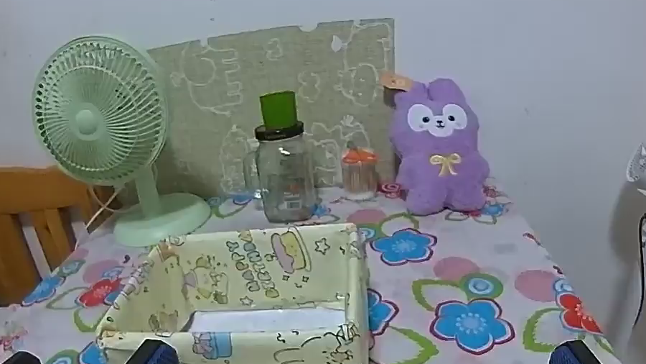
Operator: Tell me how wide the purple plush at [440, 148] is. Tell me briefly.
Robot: Best guess: 12.9 cm.
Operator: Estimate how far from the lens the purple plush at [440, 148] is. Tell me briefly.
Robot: Around 63.5 cm.
